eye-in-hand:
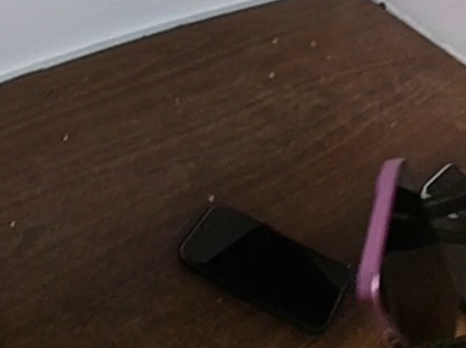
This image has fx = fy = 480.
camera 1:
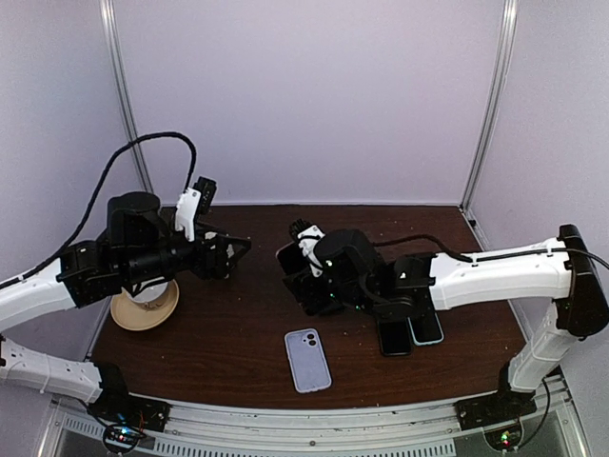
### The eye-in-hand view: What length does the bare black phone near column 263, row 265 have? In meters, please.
0.151 m

